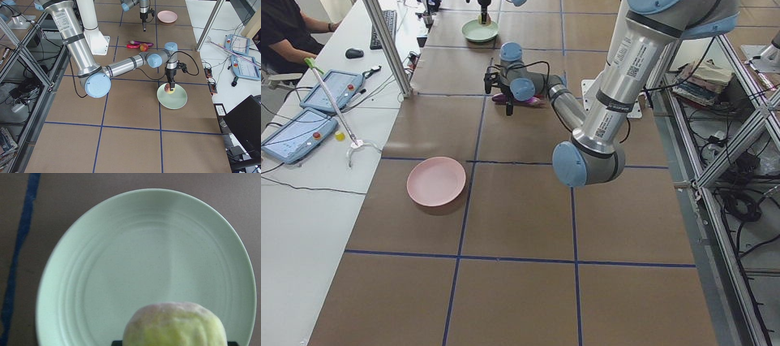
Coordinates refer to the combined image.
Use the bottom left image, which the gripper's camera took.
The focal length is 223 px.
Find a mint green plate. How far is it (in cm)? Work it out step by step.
Pixel: (144, 255)
Edges: (45, 267), (252, 267)
Size in the image = 252 - 45 = 207 px
True size ≈ 22.1 cm
Depth = focal length × true size / size in the image = 223 × 22.1 / 207 = 23.8 cm
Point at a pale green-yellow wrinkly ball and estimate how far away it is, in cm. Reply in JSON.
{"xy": [173, 325], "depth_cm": 16.6}
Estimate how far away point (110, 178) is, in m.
0.253
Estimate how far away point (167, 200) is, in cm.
24.7
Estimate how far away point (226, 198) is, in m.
0.298
